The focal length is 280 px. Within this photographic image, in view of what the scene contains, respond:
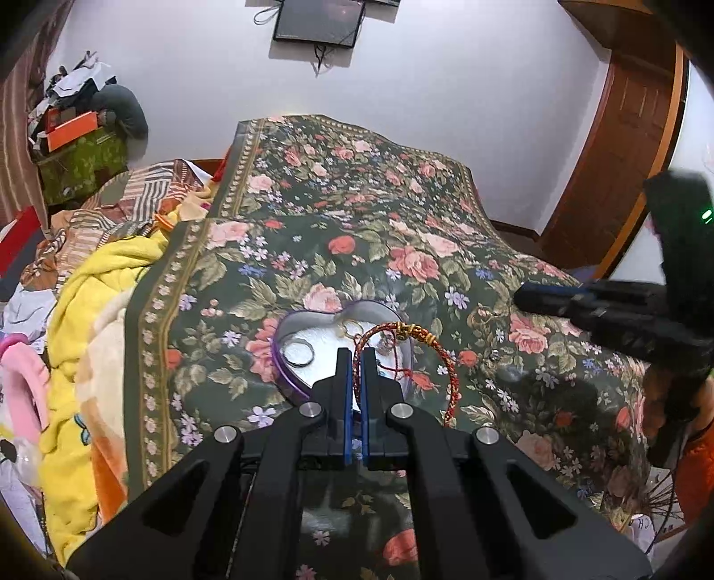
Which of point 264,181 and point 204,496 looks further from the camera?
point 264,181

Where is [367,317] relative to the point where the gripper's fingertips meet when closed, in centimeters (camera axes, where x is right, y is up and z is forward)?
(0.8, 1.1, 8.2)

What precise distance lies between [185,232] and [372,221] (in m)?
0.24

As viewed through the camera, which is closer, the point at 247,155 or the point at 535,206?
the point at 247,155

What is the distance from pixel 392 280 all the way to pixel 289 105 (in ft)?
4.47

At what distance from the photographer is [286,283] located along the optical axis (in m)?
0.25

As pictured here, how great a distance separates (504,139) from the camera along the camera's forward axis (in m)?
1.45

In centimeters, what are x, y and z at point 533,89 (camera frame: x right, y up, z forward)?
(116.1, 131.5, 117.3)

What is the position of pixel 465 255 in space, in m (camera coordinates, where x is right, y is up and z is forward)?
(0.138, 0.041, 0.332)

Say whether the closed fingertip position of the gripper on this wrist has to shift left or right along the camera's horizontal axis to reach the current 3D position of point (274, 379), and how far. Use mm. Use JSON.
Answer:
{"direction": "left", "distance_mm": 59}

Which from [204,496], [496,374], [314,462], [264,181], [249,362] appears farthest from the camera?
[264,181]

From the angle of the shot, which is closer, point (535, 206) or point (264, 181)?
point (264, 181)

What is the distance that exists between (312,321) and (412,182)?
0.60 metres

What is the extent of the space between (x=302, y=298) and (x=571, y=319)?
213 mm

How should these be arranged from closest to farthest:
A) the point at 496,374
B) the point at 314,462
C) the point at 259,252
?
the point at 314,462, the point at 496,374, the point at 259,252

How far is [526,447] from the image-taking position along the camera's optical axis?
0.18m

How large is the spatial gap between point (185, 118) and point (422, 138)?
1359 millimetres

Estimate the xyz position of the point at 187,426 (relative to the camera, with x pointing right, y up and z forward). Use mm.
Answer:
(-119, -97, 146)

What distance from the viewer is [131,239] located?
12.26 inches

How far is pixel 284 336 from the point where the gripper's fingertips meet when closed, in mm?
69

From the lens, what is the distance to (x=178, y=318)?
19.2 cm

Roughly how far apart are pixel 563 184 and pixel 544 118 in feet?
2.02

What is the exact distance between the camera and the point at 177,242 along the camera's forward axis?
277mm

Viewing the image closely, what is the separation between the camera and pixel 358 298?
25.2 centimetres

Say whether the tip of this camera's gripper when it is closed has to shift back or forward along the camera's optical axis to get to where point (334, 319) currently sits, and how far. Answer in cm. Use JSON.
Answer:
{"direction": "forward", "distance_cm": 7.2}

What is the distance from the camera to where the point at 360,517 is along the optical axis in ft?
0.39

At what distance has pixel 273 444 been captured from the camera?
2.48 inches
